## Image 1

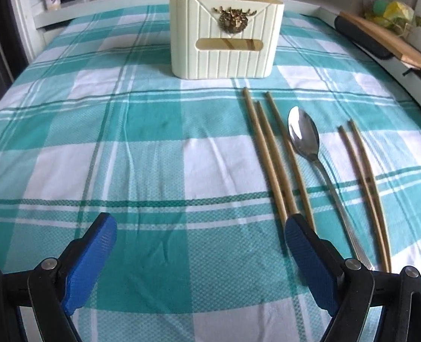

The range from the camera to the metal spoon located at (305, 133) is 9.8 inches.
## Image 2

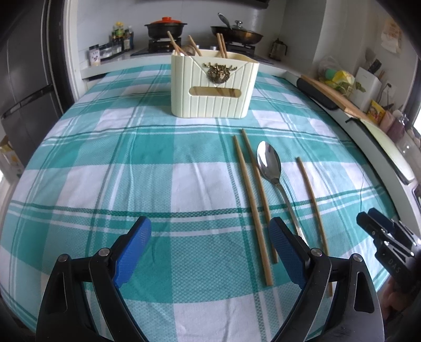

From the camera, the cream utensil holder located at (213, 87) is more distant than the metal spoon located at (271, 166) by 1.6 inches.
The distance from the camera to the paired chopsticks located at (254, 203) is 7.5 inches.
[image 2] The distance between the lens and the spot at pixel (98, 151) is 8.9 inches.
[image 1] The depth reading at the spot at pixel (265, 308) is 6.0 inches.
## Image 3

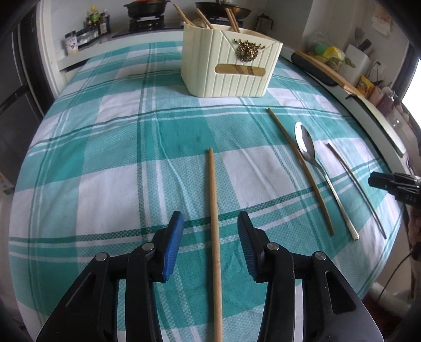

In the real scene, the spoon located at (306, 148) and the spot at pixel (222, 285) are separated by 8.5 inches, point to point.
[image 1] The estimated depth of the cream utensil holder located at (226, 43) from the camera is 11.3 inches.
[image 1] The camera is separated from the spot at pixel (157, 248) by 7.0 inches.
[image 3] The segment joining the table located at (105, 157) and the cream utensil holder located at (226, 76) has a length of 8.7 inches.
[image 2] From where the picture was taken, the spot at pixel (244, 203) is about 7.7 inches away.
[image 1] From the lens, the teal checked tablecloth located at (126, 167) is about 8.9 inches away.
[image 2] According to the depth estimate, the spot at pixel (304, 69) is 29.2 inches from the camera.
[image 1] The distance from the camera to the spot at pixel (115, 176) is 8.5 inches.
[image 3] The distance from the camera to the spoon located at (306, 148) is 8.4 inches.
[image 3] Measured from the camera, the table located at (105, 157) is 6.8 inches away.
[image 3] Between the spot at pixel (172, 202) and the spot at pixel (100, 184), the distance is 3.4 inches.
